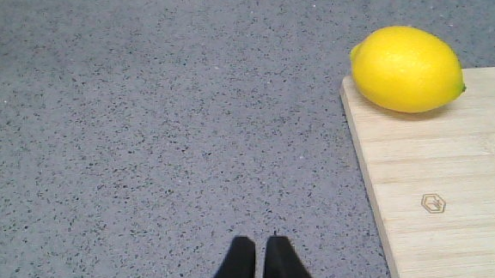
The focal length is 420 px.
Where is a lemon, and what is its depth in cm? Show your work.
Pixel: (406, 69)
Edges: (397, 25), (415, 112)
Span in pixels = √((415 − 397)² + (112 − 25)²) = 89 px
Real span ≈ 7.0 cm
Distance from the camera = focal length × real span ÷ span in pixels = 420 × 7.0 ÷ 89 = 33.0 cm
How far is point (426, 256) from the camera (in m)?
0.285
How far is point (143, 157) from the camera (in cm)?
35.6
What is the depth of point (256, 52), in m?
0.437
